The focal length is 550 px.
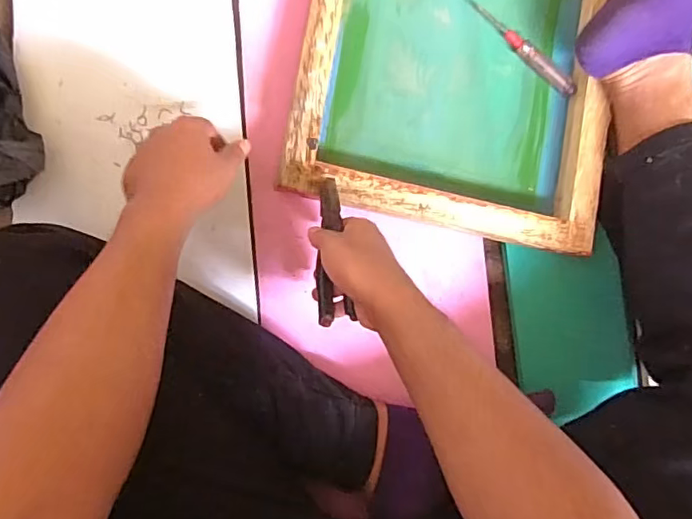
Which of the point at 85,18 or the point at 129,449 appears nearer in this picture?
the point at 129,449

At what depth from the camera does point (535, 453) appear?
0.369 m

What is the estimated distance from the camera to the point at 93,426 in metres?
0.341

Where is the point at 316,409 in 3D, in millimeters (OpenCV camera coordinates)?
(-31, 149, 559)

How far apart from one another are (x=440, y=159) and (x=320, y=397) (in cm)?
29.8

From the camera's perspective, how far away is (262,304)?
1.953 feet

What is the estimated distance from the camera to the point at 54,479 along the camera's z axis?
1.043ft

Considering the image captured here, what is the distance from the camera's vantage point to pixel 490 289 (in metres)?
0.654

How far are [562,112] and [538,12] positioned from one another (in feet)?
0.428

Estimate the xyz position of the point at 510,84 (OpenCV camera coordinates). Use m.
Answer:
(0.196, -0.212, 0.650)

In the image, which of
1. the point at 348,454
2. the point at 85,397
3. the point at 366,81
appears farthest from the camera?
the point at 366,81

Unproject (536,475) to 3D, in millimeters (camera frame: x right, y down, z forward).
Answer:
(122, 138, 365)

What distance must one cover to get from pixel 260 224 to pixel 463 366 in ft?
0.943

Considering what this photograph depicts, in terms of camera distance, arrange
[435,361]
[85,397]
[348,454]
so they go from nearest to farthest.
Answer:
[85,397], [435,361], [348,454]

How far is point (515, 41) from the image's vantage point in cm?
64.7

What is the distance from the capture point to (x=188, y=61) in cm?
58.1

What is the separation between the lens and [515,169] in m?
0.653

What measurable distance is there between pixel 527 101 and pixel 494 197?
12.5 cm

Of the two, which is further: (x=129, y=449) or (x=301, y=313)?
(x=301, y=313)

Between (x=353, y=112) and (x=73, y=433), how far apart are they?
0.424 m

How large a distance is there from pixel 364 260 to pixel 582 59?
1.266 ft

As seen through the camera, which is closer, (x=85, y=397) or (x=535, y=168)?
(x=85, y=397)

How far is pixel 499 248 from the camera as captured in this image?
0.661 metres
